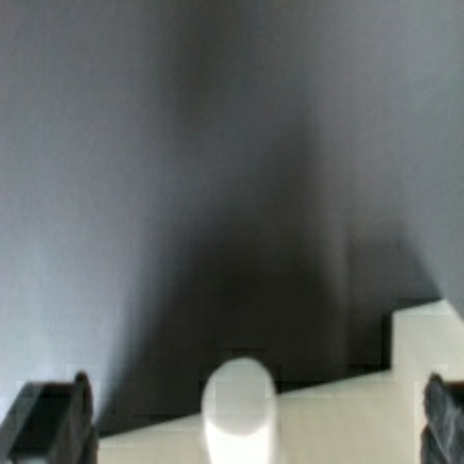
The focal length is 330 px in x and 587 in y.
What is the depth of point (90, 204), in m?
0.108
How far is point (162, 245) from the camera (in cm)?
11.3
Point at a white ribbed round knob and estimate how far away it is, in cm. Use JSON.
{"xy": [239, 409], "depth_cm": 9.0}
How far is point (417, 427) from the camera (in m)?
0.113
